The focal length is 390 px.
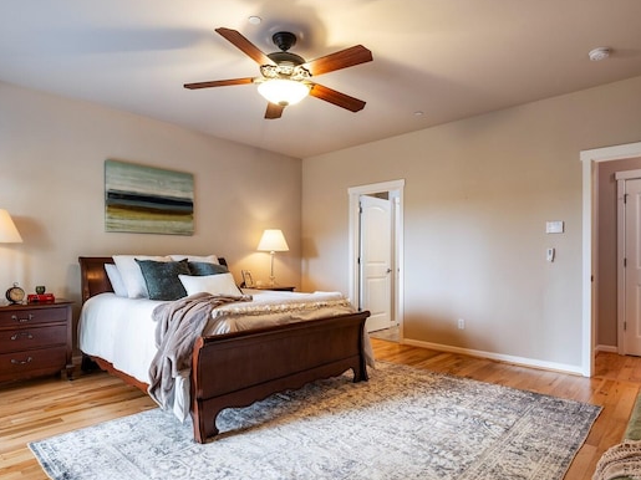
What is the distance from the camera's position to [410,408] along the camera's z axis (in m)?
2.88

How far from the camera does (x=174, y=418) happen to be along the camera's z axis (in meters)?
2.72

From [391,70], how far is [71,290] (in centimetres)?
374

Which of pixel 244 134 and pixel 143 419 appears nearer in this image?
pixel 143 419

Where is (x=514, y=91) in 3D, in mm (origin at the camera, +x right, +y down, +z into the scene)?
(1862, -1422, 3773)

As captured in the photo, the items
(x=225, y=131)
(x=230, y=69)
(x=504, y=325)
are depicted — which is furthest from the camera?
(x=225, y=131)

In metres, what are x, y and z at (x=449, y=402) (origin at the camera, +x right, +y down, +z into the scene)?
(1.01, 1.26, 3.01)

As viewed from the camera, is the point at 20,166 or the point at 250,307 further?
the point at 20,166

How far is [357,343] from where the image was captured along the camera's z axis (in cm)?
353

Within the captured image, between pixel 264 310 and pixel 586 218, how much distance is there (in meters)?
3.13

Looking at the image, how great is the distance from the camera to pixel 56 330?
3.57 metres

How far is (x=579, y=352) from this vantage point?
3.71m

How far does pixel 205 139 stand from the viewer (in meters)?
5.16

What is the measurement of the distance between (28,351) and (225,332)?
6.92 feet

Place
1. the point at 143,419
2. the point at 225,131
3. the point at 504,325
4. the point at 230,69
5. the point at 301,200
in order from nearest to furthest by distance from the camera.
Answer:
the point at 143,419, the point at 230,69, the point at 504,325, the point at 225,131, the point at 301,200

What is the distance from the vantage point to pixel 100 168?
4.27 meters

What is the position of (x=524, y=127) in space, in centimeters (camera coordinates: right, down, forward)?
(214, -118, 412)

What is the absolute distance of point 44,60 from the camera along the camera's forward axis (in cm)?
327

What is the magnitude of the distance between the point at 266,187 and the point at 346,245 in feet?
4.80

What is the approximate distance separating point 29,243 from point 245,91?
2.51 m

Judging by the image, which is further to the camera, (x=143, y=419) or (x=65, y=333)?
(x=65, y=333)

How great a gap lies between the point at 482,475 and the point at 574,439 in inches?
32.2

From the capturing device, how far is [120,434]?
2493 millimetres
